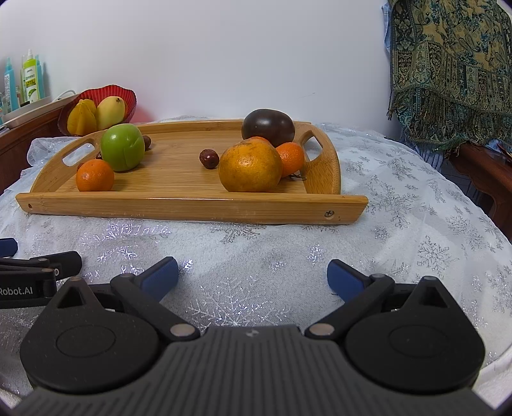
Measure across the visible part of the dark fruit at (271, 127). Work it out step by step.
True size ≈ 6.4 cm
Edge pixels: (243, 120), (294, 133)
Size in pixels = √((294 − 243)² + (133 − 120)²) = 53 px
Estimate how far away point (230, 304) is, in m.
0.13
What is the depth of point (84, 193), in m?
0.18
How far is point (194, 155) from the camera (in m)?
0.30
